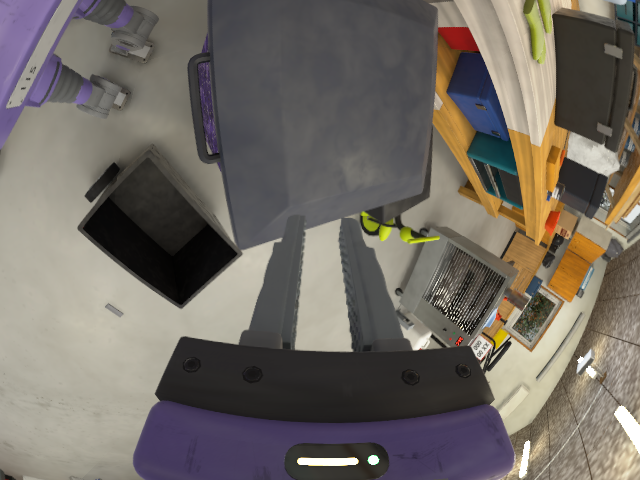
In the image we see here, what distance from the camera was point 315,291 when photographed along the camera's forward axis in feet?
6.05

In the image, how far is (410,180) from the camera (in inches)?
19.49

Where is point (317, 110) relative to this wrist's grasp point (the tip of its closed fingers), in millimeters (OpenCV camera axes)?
(-5, -162, 147)

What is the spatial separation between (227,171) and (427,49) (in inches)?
15.60

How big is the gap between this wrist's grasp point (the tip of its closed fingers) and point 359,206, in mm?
328

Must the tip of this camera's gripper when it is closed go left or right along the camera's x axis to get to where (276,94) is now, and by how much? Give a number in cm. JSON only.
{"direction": "left", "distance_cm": 5.4}

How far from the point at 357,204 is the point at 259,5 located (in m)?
0.36

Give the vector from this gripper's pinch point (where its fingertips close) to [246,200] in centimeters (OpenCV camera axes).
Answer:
(-10.5, -4.8, 18.9)

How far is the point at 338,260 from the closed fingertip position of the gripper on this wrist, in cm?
166.0

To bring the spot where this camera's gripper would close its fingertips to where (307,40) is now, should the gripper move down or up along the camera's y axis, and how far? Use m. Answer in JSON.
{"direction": "up", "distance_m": 0.237}

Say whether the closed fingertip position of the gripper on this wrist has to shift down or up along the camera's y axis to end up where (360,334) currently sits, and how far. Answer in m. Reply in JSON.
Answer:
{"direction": "down", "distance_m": 0.039}

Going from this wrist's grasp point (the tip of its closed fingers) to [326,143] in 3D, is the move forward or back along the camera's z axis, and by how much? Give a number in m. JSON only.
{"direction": "forward", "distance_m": 0.180}

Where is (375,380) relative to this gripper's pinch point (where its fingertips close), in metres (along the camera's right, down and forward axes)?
(0.011, 0.040, -0.114)

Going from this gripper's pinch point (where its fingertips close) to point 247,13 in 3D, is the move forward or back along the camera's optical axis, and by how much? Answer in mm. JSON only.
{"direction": "forward", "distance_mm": 51}

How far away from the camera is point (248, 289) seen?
1506 millimetres

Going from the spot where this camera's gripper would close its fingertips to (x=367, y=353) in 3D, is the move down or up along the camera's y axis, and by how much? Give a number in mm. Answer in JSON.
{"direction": "down", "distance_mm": 36}

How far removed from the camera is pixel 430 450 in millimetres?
37

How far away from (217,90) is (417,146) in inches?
14.07

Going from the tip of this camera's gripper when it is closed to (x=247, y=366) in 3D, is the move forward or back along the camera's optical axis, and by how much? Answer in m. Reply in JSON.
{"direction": "back", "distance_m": 0.113}

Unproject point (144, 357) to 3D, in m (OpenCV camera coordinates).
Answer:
(-1.112, 0.744, 1.291)
